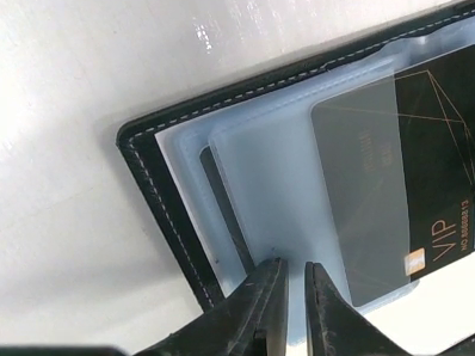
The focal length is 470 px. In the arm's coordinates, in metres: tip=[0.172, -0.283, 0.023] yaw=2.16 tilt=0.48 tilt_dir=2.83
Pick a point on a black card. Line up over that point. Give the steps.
Black card: at (394, 136)
Spot straight below the gripper: (292, 263)
Gap right in the picture ≈ 0.032 m
Gap up in the picture ≈ 0.040 m
Picture right, in the arm's axes = (cos(yaw), sin(yaw)) = (cos(2.16), sin(2.16)) = (-0.556, 0.831)
Picture up, in the arm's axes = (-sin(yaw), cos(yaw)) = (-0.831, -0.556)
Move = gap right * picture right + gap up * picture up = 0.032 * (-0.556, 0.831) + 0.040 * (-0.831, -0.556) = (-0.051, 0.004) m
New position = tip + move = (0.172, -0.283) + (-0.051, 0.004) = (0.121, -0.279) m
Distance to move = sqrt((-0.051)^2 + 0.004^2) = 0.051 m
Lined up to begin with (within 0.02 m)? 0.051 >= 0.02, so no
